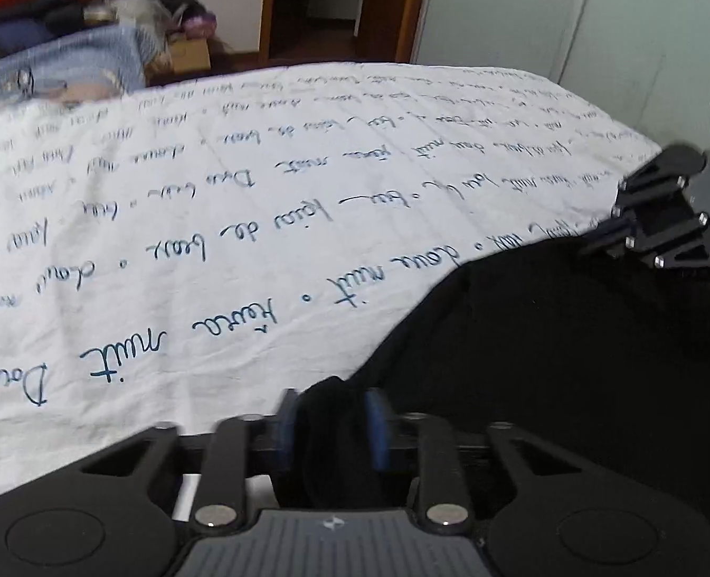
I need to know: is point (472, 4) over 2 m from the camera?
No
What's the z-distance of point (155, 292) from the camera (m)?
The camera is 0.186 m from point (155, 292).
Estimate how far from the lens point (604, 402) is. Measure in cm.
I'd estimate 16.8 cm.
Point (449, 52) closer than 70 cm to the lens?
No
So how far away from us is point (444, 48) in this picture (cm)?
135.5 cm or so.
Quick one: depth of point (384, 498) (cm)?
Approximately 13.0 cm.
